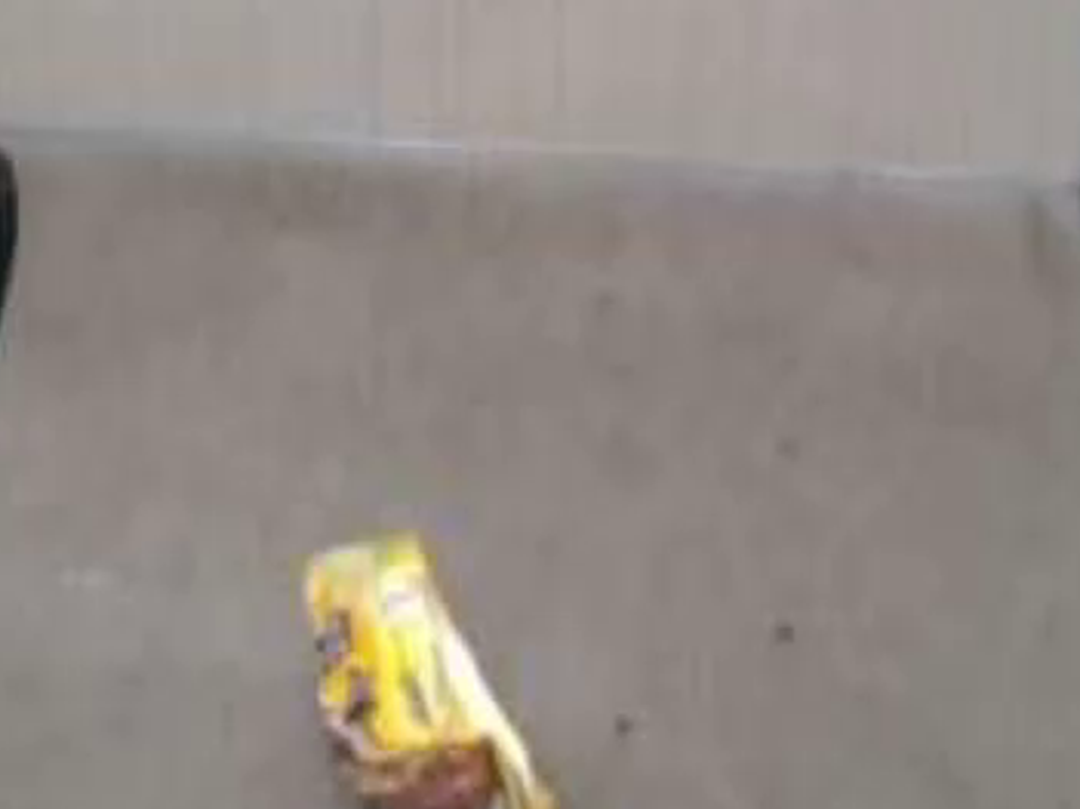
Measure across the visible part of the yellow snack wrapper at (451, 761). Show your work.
Real span ≈ 6.8 cm
Edges: (366, 806), (514, 729)
Span in pixels = √((514 − 366)² + (806 − 729)²) = 167 px
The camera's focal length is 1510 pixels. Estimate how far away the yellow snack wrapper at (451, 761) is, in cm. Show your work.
Depth = focal length × real span / span in pixels = 1510 × 6.8 / 167 = 61.5 cm
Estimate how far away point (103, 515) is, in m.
0.821
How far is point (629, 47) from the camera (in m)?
1.158
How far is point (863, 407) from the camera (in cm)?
91.1
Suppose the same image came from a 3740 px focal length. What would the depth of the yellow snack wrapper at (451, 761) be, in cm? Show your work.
Depth = focal length × real span / span in pixels = 3740 × 6.8 / 167 = 152.3 cm
